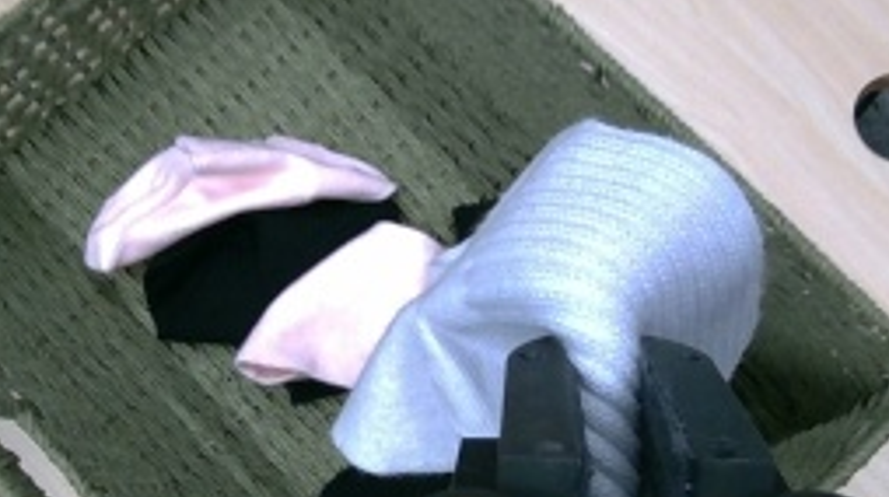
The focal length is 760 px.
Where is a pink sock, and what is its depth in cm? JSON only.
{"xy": [313, 337], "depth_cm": 34.0}
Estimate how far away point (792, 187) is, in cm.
39.0
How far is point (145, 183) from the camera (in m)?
0.370
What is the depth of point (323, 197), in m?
0.359
